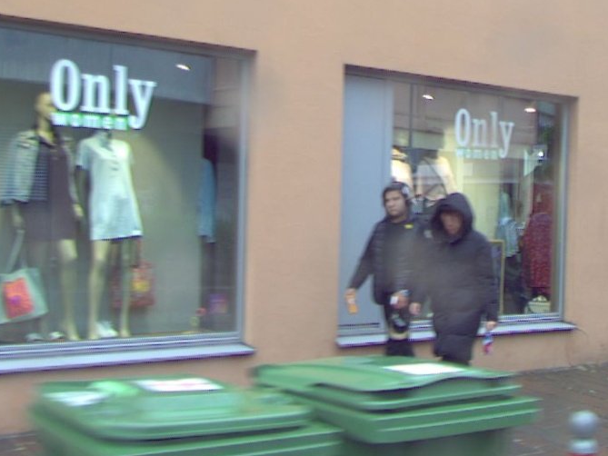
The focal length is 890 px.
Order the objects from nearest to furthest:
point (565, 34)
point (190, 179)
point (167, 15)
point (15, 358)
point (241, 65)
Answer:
point (15, 358), point (167, 15), point (241, 65), point (190, 179), point (565, 34)

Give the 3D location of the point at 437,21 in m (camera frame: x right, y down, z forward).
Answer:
(1.19, -1.78, 8.05)

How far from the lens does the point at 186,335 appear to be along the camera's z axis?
22.2 feet

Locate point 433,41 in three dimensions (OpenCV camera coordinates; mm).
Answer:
(1141, -1590, 7974)

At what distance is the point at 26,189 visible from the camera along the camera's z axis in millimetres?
6496

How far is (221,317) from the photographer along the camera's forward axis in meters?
7.09

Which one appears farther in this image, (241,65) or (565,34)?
(565,34)

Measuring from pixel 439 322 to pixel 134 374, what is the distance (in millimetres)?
2207

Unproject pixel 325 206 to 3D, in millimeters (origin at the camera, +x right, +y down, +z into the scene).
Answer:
(181, -168, 7374)

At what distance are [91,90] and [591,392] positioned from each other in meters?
6.07

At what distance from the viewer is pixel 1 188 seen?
6.49 m

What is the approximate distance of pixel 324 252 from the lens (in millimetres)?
7362

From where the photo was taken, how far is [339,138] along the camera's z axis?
7.63 meters

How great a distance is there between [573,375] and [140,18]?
222 inches

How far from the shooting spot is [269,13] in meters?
6.99

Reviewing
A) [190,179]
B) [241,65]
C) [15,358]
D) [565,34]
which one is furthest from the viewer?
[565,34]

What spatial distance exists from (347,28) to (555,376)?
12.9ft

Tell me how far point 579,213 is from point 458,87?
1.85 meters

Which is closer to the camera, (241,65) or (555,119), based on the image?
(241,65)

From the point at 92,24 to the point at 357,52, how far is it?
2.34m

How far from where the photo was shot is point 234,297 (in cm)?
706

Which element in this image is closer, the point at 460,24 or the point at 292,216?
the point at 292,216

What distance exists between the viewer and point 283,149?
7078 mm
